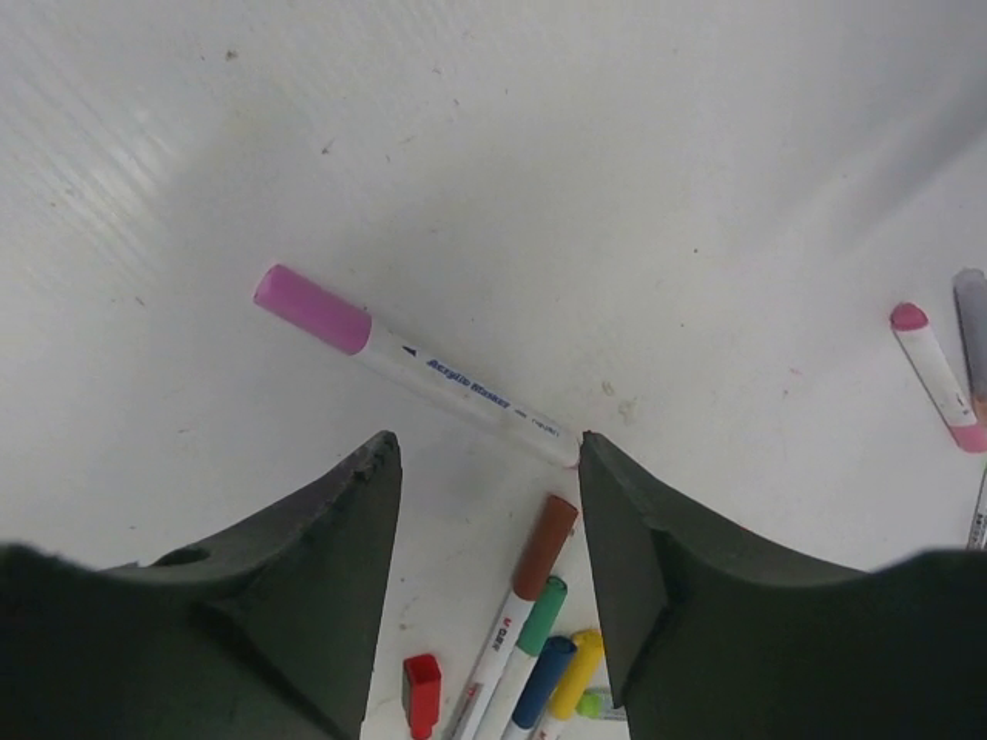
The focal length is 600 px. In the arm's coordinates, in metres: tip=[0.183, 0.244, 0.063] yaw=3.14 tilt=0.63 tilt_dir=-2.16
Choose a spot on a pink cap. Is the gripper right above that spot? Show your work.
Pink cap: at (286, 293)
Spot straight below the gripper: (438, 383)
Error right in the picture ≈ -0.042 m
Error up in the picture ≈ 0.033 m
Picture right, in the arm's axes = (cos(yaw), sin(yaw)) = (cos(3.14), sin(3.14)) = (-1.000, 0.002)
Picture up, in the arm's axes = (-sin(yaw), cos(yaw)) = (-0.002, -1.000)
Move = error right × picture right + error up × picture up = -0.042 × (-1.000, 0.002) + 0.033 × (-0.002, -1.000) = (0.042, -0.033) m
Goal = tip + move = (0.183, 0.244) + (0.042, -0.033) = (0.225, 0.211) m
Distance to move = √(0.042² + (-0.033)²) = 0.053 m
Lined up (within 0.02 m)? 0.053 ≥ 0.02, so no
